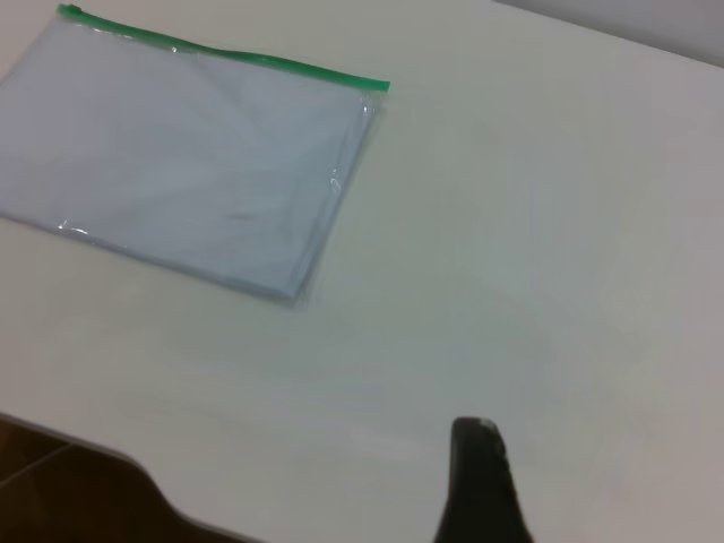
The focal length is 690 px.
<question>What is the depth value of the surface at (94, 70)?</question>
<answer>Its depth is about 23.8 inches.</answer>
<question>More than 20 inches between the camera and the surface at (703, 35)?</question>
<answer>Yes</answer>
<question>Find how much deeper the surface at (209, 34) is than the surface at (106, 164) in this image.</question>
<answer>Roughly 3.4 inches.</answer>
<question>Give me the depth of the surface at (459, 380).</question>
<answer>I'd estimate 19.2 inches.</answer>
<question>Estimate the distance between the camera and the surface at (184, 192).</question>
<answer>The depth is 21.6 inches.</answer>
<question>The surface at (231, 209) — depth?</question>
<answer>Looks like 21.5 inches.</answer>
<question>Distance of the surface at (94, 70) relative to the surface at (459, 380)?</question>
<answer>~16.1 inches</answer>
